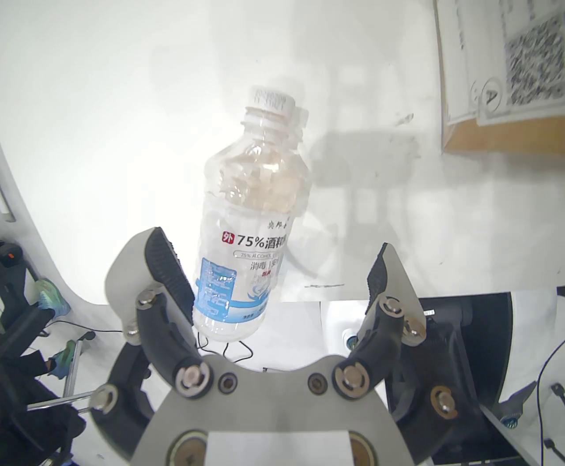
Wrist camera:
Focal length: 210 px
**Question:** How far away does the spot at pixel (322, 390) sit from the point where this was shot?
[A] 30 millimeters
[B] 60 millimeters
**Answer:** [B] 60 millimeters

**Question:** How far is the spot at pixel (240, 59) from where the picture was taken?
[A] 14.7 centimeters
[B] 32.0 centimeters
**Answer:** [A] 14.7 centimeters

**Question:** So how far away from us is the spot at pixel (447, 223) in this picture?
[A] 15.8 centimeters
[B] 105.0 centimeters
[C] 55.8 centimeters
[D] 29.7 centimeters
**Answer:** [A] 15.8 centimeters

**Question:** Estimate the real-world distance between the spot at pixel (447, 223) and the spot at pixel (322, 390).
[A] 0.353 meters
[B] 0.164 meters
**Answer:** [B] 0.164 meters

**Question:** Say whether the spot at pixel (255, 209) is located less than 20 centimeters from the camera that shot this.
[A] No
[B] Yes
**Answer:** [B] Yes

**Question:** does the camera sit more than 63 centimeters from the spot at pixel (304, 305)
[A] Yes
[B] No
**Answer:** [A] Yes

